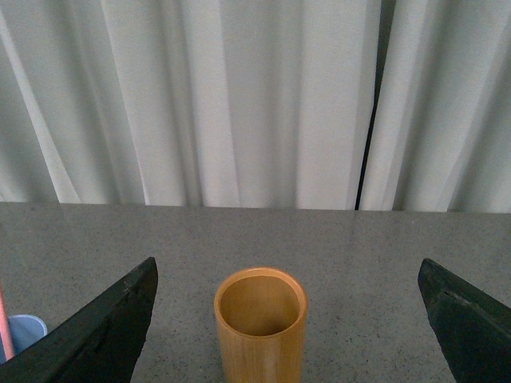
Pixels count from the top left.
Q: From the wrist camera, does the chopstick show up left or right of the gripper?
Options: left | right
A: left
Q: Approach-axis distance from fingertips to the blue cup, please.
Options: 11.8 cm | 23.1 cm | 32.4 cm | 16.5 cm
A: 11.8 cm
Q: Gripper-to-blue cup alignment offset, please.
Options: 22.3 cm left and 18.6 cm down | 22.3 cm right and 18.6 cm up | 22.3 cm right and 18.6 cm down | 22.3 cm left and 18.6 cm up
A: 22.3 cm left and 18.6 cm down
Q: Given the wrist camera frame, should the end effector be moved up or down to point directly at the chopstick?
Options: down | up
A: down
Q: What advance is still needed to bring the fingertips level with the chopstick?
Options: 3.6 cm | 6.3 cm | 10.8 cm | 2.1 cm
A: 10.8 cm
